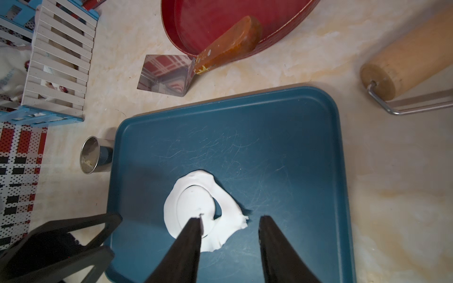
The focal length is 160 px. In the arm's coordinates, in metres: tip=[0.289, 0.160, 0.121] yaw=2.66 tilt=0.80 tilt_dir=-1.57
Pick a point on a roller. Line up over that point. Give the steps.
Roller: at (401, 74)
Spot straight below the gripper: (265, 205)
Offset right in the image: about 0.121 m
Offset up in the image: about 0.105 m
Image right, in the arm's axes = (cos(yaw), sin(yaw)) = (cos(2.66), sin(2.66)) = (-0.886, 0.463)
Image up, in the arm's axes = (-sin(yaw), cos(yaw)) = (-0.463, -0.886)
Move = offset right * image right + offset up * image up = 0.121 * (-0.886, 0.463) + 0.105 * (-0.463, -0.886) = (-0.156, -0.037) m
Target = tip + move = (0.289, 0.160) + (-0.156, -0.037) = (0.133, 0.123) m
Length of the move = sqrt((-0.156)^2 + (-0.037)^2) = 0.160 m
Lined up to begin with (within 0.02 m)? 0.160 >= 0.02, so no
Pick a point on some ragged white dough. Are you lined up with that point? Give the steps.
Ragged white dough: at (186, 204)
Spot straight below the gripper: (265, 205)
Offset right in the image: about -0.112 m
Offset up in the image: about -0.006 m
Image right, in the arm's axes = (cos(yaw), sin(yaw)) = (cos(2.66), sin(2.66)) = (-0.886, 0.463)
Image up, in the arm's axes = (-sin(yaw), cos(yaw)) = (-0.463, -0.886)
Move = offset right * image right + offset up * image up = -0.112 * (-0.886, 0.463) + (-0.006) * (-0.463, -0.886) = (0.102, -0.047) m
Target = tip + move = (0.289, 0.160) + (0.102, -0.047) = (0.391, 0.113) m
Length of the move = sqrt(0.102^2 + (-0.047)^2) = 0.112 m
Lined up (within 0.02 m)? 0.112 >= 0.02, so no
